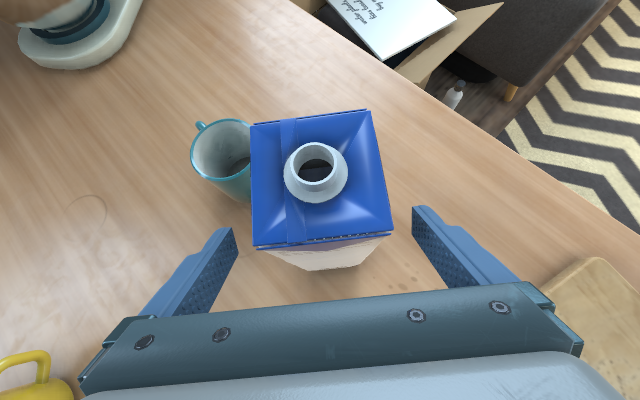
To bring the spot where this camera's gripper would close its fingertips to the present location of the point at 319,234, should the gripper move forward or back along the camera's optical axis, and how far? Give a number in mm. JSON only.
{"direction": "back", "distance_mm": 43}

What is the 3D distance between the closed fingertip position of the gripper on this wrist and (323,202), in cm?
4.3

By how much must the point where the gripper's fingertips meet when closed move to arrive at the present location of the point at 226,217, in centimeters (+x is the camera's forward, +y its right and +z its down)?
(19.8, -13.2, 0.5)

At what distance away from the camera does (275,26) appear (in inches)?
18.45

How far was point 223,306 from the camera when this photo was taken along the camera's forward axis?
324 mm

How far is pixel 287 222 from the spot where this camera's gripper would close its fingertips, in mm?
46

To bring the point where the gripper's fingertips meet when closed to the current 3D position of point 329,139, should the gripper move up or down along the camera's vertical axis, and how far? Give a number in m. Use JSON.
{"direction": "up", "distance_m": 0.051}

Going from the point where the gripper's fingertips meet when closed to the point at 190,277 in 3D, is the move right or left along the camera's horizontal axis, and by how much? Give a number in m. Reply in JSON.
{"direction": "left", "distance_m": 0.059}

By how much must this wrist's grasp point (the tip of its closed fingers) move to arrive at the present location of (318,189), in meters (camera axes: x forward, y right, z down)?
(-0.041, -0.002, -0.024)

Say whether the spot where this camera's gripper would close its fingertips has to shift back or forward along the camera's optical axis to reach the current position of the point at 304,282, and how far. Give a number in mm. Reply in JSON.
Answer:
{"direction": "forward", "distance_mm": 163}

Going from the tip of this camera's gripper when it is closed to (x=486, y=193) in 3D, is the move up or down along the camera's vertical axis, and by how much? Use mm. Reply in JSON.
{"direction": "up", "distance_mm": 28}

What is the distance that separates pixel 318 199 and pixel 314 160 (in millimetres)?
73

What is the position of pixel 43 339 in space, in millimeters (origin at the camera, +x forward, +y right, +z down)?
(326, -350, 176)

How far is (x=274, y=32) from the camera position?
46.4 centimetres

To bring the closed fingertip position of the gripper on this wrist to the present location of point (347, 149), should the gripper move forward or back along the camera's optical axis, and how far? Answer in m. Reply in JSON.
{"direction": "back", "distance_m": 0.031}

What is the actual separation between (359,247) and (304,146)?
70mm

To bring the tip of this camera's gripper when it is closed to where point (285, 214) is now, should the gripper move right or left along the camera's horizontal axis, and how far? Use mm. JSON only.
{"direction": "left", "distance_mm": 18}

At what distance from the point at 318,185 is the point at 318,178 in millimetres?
77

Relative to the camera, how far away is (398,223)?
1.119 feet

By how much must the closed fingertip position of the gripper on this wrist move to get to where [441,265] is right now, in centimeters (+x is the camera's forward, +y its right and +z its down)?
(-4.1, 5.6, 1.2)
